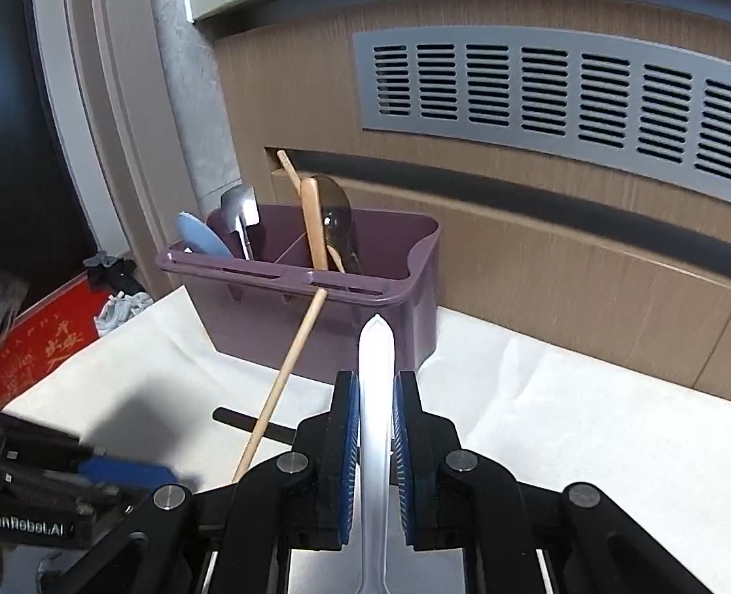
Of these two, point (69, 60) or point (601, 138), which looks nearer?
point (601, 138)

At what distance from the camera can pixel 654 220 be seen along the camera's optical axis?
19.9cm

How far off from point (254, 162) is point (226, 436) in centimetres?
29.5

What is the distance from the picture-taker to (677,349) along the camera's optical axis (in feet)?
0.729

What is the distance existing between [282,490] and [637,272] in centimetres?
25.1

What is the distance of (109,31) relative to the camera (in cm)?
25.3

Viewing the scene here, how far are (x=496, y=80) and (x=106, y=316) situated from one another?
4.283 feet

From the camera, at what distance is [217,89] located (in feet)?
1.249

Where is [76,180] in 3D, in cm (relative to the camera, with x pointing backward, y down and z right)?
(-129.2, -45.8, -119.2)

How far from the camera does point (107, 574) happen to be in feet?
0.145

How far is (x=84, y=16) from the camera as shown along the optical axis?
0.271m

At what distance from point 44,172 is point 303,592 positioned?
1.786 meters

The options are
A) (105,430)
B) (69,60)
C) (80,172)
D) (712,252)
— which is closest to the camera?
(712,252)

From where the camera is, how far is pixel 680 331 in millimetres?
215

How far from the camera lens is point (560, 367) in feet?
0.877

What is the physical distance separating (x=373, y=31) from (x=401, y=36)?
25 millimetres

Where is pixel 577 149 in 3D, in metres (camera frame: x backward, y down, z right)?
(-0.204, -0.086, 0.126)

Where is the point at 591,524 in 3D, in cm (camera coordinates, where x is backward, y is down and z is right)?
(-5.3, 4.0, 3.8)

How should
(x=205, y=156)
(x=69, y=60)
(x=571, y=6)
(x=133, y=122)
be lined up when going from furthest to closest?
1. (x=69, y=60)
2. (x=205, y=156)
3. (x=133, y=122)
4. (x=571, y=6)

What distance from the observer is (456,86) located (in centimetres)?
23.1

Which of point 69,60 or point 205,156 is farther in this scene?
point 69,60

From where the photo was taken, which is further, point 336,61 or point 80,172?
point 80,172
